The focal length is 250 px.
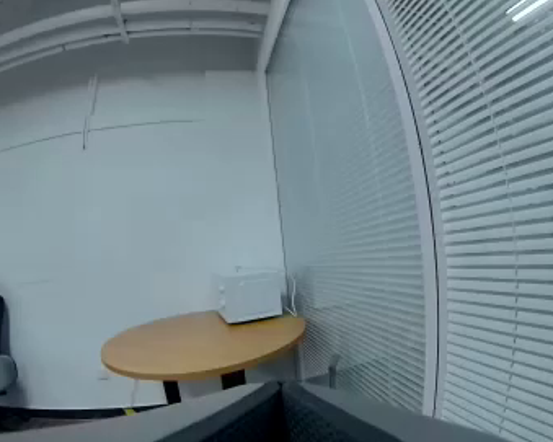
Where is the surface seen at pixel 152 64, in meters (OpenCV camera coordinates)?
(-0.962, -1.255, 1.748)

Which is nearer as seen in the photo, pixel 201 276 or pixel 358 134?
pixel 358 134

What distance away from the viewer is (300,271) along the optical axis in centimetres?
120.7

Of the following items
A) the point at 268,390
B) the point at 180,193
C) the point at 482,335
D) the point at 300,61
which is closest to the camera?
the point at 268,390

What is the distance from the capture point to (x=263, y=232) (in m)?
1.57

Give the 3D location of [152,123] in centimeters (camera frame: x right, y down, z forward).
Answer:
(-88.1, -72.2, 168.0)

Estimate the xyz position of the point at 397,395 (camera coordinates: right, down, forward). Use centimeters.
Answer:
(32.6, 45.8, 51.3)

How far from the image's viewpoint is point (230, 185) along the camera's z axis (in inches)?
67.71

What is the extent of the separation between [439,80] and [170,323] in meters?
1.54

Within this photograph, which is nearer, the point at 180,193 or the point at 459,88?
the point at 459,88

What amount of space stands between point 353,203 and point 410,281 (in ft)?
1.02

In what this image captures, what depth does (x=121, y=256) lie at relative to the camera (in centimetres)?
150.4

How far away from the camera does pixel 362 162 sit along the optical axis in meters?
0.68

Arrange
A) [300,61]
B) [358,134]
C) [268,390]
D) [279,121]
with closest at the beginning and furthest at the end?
[268,390] < [358,134] < [300,61] < [279,121]

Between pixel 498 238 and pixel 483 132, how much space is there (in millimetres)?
178

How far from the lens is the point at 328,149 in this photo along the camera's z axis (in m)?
0.88

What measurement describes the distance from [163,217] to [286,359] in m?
1.29

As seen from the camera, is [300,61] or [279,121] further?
[279,121]

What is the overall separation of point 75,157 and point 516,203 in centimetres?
222.1

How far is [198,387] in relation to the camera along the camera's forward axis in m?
1.44

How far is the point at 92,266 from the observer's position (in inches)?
57.02

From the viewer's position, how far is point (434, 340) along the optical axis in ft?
1.35

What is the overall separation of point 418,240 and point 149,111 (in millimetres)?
1913
